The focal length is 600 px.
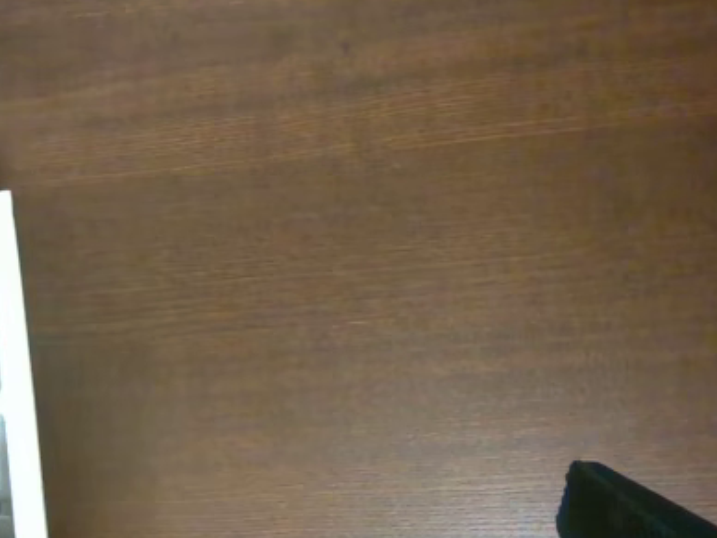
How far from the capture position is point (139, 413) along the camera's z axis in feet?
1.174

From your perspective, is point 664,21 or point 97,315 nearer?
point 97,315

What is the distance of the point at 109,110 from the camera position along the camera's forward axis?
1.227 ft

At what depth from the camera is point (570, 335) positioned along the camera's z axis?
0.384m

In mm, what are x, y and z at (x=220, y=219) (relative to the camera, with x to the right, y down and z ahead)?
(-88, -32, 373)

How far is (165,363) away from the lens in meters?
0.362

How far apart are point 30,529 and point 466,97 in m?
0.362

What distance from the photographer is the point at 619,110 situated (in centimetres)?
40.0

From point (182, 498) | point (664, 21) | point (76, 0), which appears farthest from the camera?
point (664, 21)

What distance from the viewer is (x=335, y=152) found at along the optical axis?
383 millimetres

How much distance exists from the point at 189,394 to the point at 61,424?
0.274 ft

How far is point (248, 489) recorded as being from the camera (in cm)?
36.0

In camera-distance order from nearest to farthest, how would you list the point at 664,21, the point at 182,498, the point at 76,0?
the point at 182,498 < the point at 76,0 < the point at 664,21

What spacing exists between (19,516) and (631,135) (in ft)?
1.391

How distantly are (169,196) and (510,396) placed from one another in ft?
0.803

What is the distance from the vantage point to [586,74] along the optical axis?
1.314 ft

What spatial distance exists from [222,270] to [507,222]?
0.587 feet

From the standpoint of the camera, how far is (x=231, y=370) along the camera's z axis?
0.365m

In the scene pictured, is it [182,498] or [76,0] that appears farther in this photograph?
[76,0]

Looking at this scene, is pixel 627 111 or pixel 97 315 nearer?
pixel 97 315

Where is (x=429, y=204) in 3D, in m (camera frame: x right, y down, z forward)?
(0.043, -0.040, 0.385)

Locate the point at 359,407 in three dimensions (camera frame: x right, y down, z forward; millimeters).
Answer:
(0, 84, 370)

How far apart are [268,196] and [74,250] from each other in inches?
5.12
